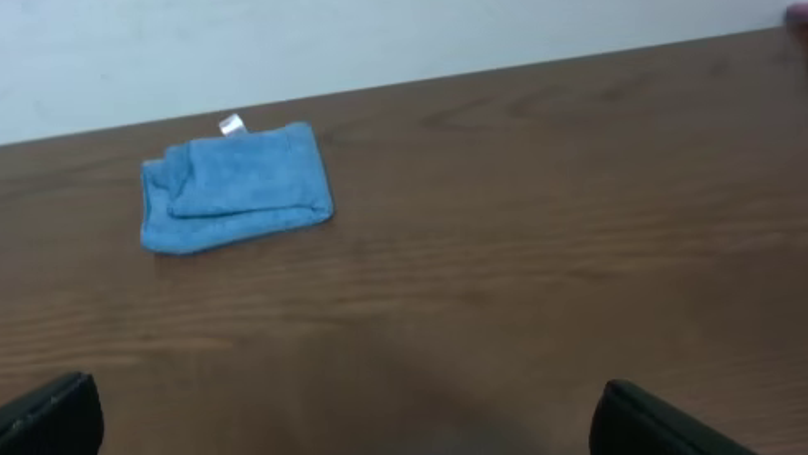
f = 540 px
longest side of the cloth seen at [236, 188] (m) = 0.16
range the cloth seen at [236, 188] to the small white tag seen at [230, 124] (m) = 0.10
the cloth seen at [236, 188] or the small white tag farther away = small white tag
